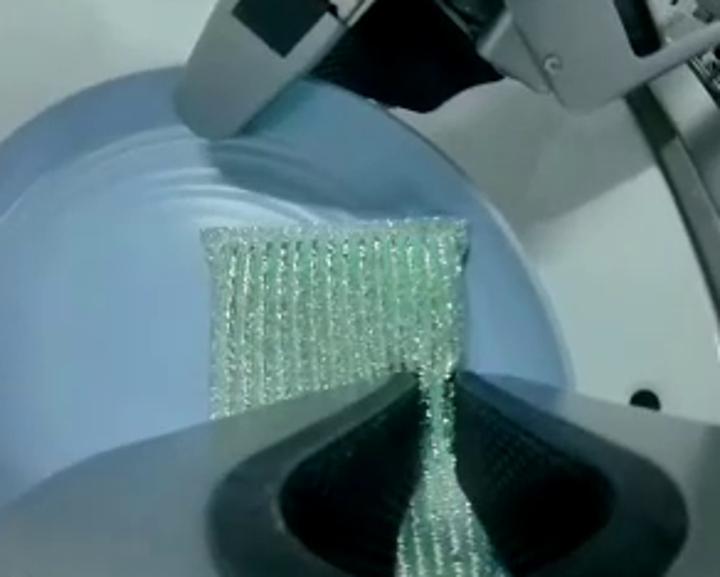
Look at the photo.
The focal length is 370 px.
Camera distance of the scrubber at [334, 324], in centimetres? No need to be exact. Answer in a sentence. Write 'skip' for anything that's not in the picture.
The distance between the lens and the scrubber at [334, 324] is 13 cm.

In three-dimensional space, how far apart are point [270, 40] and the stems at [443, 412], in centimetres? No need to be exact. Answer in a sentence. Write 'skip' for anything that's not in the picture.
skip

the depth at point [299, 11], in centimetres? No need to be exact. Answer in a sentence.
The z-distance from the camera to point [299, 11] is 8 cm.

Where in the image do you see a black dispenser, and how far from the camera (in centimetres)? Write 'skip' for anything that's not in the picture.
skip

